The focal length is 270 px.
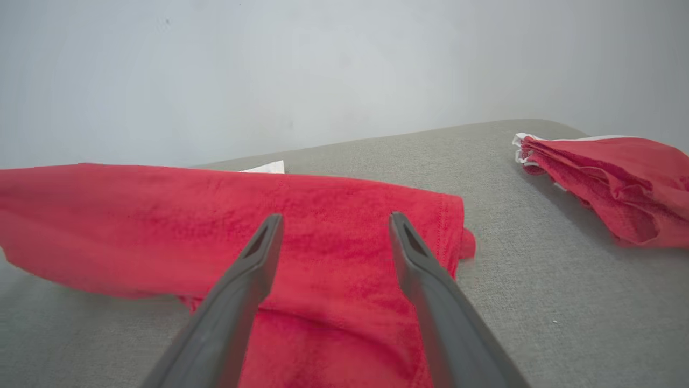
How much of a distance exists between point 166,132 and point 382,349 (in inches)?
27.63

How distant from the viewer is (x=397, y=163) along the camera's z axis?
340mm

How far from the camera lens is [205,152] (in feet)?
2.13

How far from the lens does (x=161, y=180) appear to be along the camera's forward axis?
0.22m

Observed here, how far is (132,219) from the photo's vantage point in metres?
0.21

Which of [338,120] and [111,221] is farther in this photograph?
[338,120]

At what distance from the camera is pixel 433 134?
0.42 metres

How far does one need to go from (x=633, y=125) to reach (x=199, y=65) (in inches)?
38.59

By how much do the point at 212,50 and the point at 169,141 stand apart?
0.25m

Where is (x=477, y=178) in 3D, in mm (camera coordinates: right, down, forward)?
(146, -39, 286)

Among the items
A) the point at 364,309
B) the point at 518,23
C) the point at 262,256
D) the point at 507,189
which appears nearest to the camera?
the point at 262,256

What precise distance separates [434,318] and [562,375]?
0.14 meters

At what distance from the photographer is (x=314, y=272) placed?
205 mm

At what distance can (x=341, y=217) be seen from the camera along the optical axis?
210 millimetres

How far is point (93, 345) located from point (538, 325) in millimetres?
325

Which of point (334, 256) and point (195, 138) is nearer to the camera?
point (334, 256)

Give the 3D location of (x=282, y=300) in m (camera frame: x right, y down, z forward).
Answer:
(-0.045, 0.063, 0.189)

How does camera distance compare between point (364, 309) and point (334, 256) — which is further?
point (334, 256)

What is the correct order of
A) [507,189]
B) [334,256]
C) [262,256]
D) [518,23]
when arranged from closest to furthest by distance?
[262,256] < [334,256] < [507,189] < [518,23]

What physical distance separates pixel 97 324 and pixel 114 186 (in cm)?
11.7

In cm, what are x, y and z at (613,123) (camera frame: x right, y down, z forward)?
(61.7, -20.7, 56.8)

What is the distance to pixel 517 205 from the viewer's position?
9.53 inches

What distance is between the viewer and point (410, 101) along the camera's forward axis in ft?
1.86
